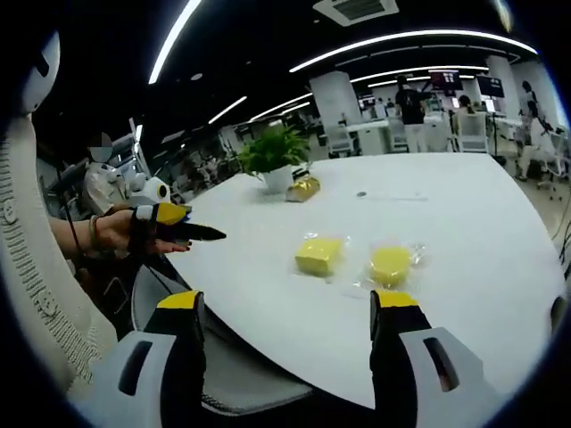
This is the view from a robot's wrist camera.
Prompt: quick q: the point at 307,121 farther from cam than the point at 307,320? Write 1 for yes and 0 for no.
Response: 1

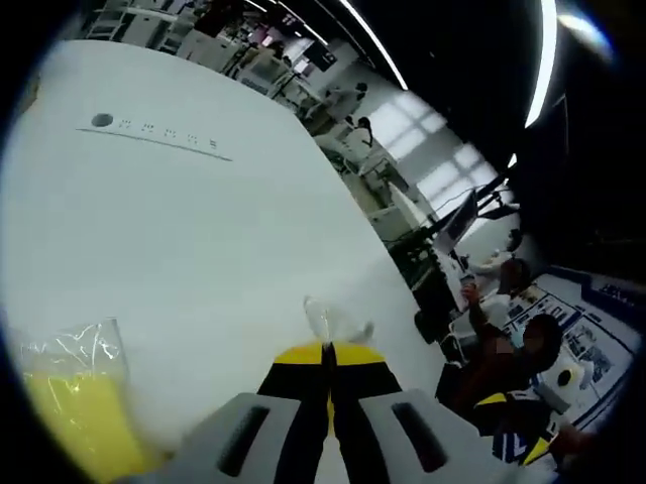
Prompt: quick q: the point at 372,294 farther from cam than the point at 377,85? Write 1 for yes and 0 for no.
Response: 0

